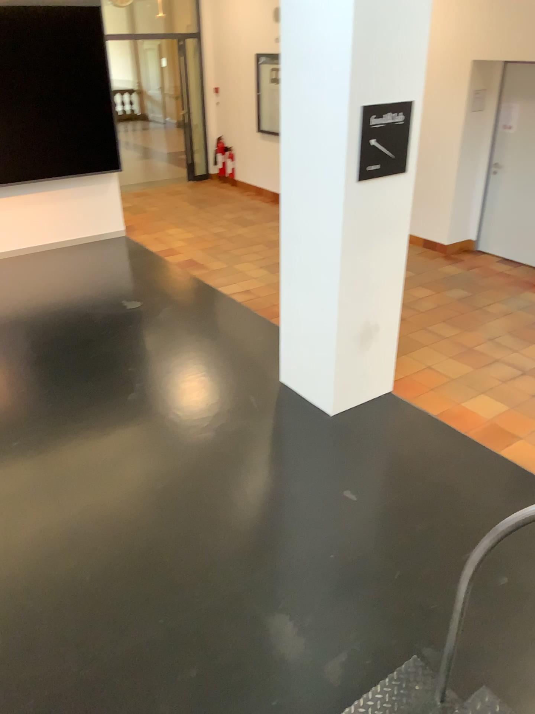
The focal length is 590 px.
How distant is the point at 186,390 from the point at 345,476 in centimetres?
146

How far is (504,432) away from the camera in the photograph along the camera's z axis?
390 cm

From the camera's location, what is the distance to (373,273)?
12.4ft

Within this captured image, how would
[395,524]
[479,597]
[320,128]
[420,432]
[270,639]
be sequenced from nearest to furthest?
1. [270,639]
2. [479,597]
3. [395,524]
4. [320,128]
5. [420,432]

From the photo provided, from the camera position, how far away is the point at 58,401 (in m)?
4.27

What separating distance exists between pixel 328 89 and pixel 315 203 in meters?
0.66

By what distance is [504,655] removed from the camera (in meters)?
2.51

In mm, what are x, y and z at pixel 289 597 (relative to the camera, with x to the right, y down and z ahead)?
(110, 1156, 2770)

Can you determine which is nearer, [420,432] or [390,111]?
[390,111]

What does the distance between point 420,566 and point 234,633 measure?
973 millimetres

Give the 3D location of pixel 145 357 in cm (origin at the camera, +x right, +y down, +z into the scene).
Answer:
(-99, 6, 485)

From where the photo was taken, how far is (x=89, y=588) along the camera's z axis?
2.82 metres

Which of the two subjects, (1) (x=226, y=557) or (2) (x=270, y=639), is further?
(1) (x=226, y=557)

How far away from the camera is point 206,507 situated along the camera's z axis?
331 cm

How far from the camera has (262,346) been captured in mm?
4988

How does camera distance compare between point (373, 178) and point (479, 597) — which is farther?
point (373, 178)

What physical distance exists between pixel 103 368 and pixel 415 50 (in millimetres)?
3114

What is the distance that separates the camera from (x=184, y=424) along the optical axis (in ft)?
13.3

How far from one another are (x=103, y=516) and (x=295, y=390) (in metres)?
1.69

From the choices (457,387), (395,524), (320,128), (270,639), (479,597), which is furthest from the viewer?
(457,387)

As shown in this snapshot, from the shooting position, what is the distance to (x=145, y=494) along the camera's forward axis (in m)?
3.41

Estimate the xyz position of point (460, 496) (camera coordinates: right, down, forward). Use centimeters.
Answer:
(109, 83, 335)

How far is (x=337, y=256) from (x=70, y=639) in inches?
96.3
